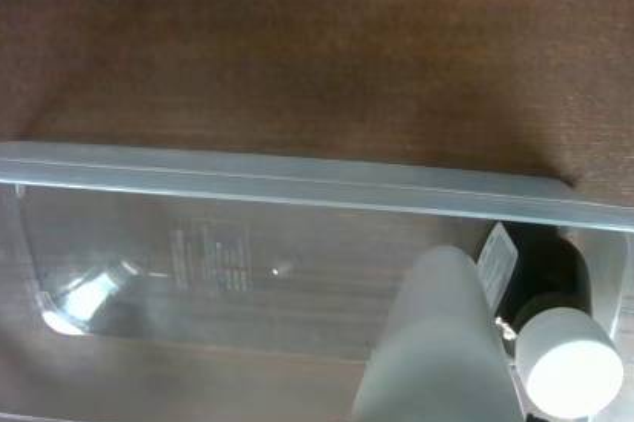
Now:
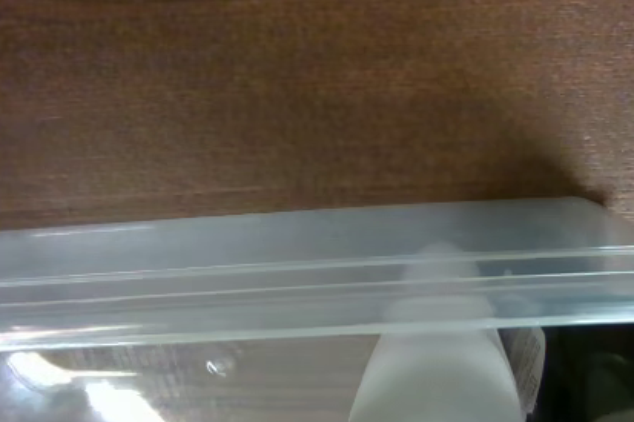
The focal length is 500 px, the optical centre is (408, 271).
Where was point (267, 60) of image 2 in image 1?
[350, 25]
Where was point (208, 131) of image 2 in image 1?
[301, 73]
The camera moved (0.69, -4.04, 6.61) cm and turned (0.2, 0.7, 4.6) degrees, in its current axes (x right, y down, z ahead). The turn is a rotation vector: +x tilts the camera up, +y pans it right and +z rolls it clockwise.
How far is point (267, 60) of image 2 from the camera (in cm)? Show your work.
Match in image 1: (350, 25)
Lens distortion: small
Without the rotation = (350, 25) rotated by (-0.2, -0.7, -4.6) degrees = (324, 32)
Shift in x = 324 - 267 = 57 px
Pixels from centre = 324 - 408 = -84 px
Depth = (focal length * move right - pixels from centre * move ahead) / shift = (500 * 0.69 - (-84) * 6.61) / 57 = (345 - (-555.24)) / 57 = 900.24 / 57 = 15.8 cm
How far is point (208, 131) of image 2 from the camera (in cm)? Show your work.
Match in image 1: (301, 73)
Lens distortion: small
Without the rotation = (301, 73) rotated by (-0.2, -0.7, -4.6) degrees = (279, 84)
Shift in x = 279 - 208 = 71 px
Pixels from centre = 279 - 408 = -129 px
Depth = (focal length * move right - pixels from centre * move ahead) / shift = (500 * 0.69 - (-129) * 6.61) / 71 = (345 - (-852.69)) / 71 = 1197.69 / 71 = 16.9 cm
